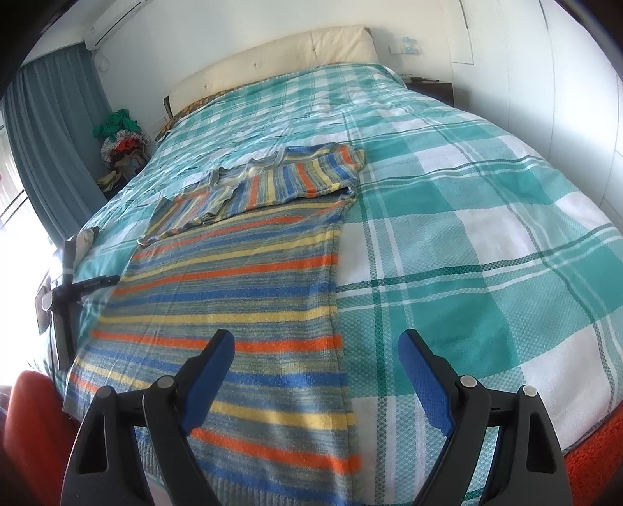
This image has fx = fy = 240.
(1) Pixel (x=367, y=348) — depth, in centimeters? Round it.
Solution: 15 centimeters
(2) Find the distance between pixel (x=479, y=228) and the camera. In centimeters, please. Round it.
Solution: 19 centimeters
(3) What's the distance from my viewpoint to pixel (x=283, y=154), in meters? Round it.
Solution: 0.40 meters
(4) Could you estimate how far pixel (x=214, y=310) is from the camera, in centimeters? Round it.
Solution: 20 centimeters
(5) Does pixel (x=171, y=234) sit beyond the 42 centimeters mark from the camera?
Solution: No
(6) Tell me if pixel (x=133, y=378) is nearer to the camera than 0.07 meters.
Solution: No
